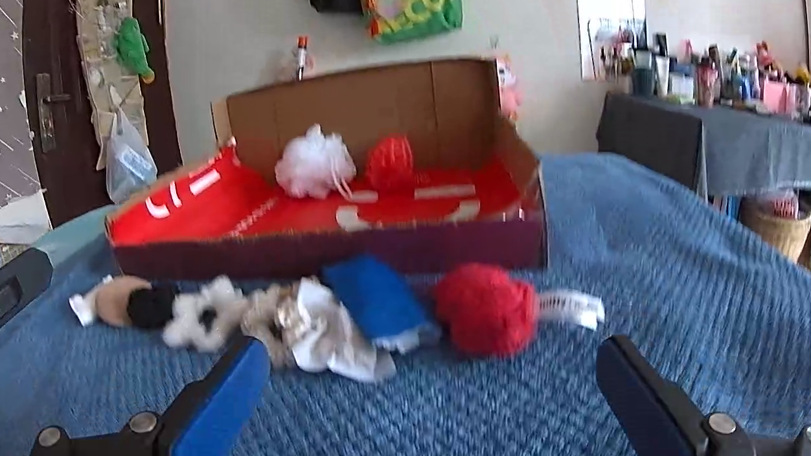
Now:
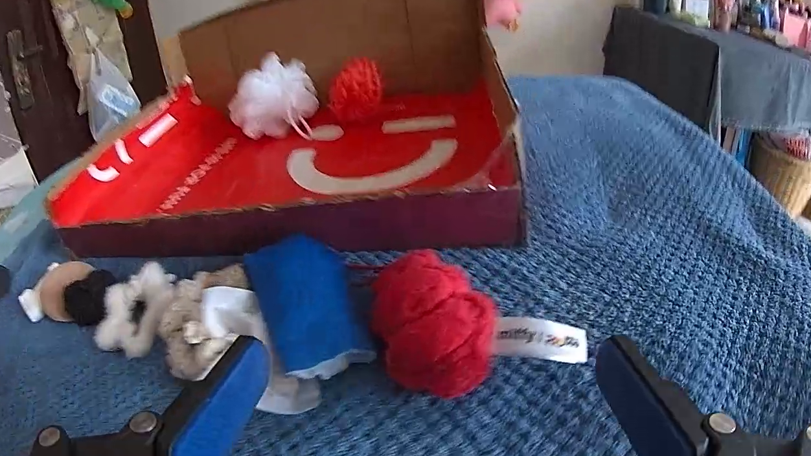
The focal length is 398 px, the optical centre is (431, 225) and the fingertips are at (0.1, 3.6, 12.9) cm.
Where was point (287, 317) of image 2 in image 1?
[367, 308]
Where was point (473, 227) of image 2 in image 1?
[507, 249]
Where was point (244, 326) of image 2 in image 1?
[328, 314]
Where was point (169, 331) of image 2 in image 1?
[252, 323]
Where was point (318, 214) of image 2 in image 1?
[384, 238]
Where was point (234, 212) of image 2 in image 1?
[312, 233]
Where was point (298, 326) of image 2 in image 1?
[377, 313]
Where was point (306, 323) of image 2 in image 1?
[385, 309]
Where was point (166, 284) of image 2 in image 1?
[236, 295]
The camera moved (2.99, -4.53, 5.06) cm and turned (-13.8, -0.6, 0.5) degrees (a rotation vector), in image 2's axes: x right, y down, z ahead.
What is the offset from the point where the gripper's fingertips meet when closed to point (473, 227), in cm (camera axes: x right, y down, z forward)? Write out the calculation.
Match in image 1: (507, 249)
Lens distortion: small
Without the rotation = (507, 249) rotated by (13.8, 0.6, -0.5) degrees = (512, 152)
Disparity in y = 152 - 227 = -75 px
Pixels from centre = 152 - 225 = -73 px
Depth = (focal length * move down - pixels from centre * move ahead) / disparity = (398 * (-4.53) - (-73) * 5.06) / (-75) = (-1802.94 - (-369.38)) / (-75) = -1433.56 / (-75) = 19.1 cm
Right of the camera = (x - centre x) * depth / focal length = (473 - 431) * 19.1 / 398 = 2.0 cm
Down from the camera = (y - centre y) * depth / focal length = (227 - 225) * 19.1 / 398 = 0.1 cm
From the fingertips = (right, down, depth) - fingertips = (2.0, 0.1, 19.1) - (0.1, 3.6, 12.9) = (1.9, -3.5, 6.2) cm
Would closing now pinch that exact spot? no
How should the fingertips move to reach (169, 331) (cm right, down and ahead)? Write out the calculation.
Match in image 1: (252, 323)
Lens distortion: too large to triangulate
Depth by eye ~ 15.6 cm
Right of the camera ~ -12.6 cm
Down from the camera ~ 5.1 cm
From the fingertips = (right, down, depth) - fingertips = (-12.6, 5.1, 15.6) - (0.1, 3.6, 12.9) = (-12.7, 1.5, 2.7) cm
Would closing now pinch that exact spot? no
